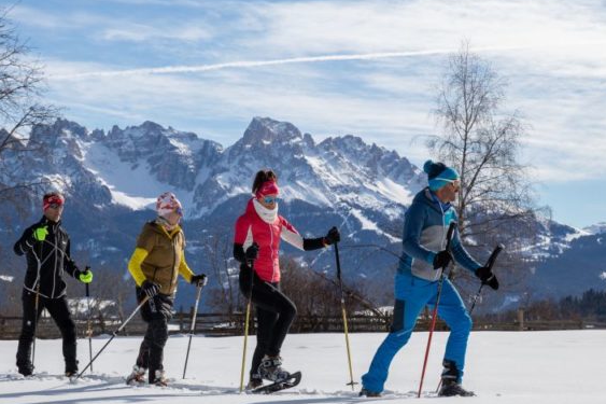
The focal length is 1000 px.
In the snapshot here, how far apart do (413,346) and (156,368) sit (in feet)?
25.2

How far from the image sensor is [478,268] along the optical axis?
335 inches

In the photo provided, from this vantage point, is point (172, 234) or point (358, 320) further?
point (358, 320)

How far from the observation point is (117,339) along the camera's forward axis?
19.9 meters

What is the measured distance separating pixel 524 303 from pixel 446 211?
43043mm

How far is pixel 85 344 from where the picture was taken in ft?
64.8

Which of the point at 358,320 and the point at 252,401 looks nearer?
the point at 252,401

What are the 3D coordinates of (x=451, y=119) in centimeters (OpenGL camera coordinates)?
(521, 291, -3494)

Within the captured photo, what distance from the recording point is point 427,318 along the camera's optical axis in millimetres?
33503

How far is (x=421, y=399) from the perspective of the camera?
8.03m

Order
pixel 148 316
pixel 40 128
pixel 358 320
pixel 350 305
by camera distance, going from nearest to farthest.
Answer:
pixel 148 316 < pixel 40 128 < pixel 358 320 < pixel 350 305

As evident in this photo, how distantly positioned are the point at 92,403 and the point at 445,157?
27406 mm

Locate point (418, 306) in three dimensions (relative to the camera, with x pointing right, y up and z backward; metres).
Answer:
(1.00, -0.90, -8.72)

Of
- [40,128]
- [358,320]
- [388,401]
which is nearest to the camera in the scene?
[388,401]

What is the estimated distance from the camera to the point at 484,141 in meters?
34.5

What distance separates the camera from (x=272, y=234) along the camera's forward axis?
9.53 m

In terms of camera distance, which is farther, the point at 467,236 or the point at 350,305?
the point at 350,305

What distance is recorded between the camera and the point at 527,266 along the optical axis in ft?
113

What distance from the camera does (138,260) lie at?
32.6 feet

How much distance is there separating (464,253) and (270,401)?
214 centimetres

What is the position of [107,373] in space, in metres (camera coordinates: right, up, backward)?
(-2.20, -1.92, -11.30)

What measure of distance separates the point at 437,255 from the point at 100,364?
5.88 metres

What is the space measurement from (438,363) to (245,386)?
13.1ft
